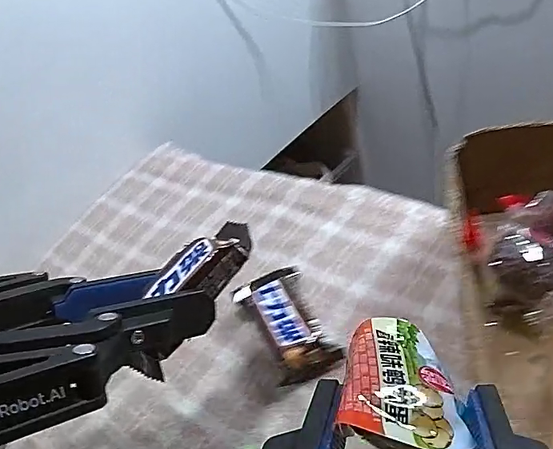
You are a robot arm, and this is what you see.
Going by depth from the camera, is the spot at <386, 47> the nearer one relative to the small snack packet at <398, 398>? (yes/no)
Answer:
no
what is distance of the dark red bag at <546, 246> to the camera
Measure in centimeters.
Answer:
around 21 centimeters
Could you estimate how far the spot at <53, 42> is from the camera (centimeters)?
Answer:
around 41 centimeters
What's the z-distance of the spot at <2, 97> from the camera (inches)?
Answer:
around 15 inches
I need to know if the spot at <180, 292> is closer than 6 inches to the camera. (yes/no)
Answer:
no
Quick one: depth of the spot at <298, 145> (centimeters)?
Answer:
around 86 centimeters
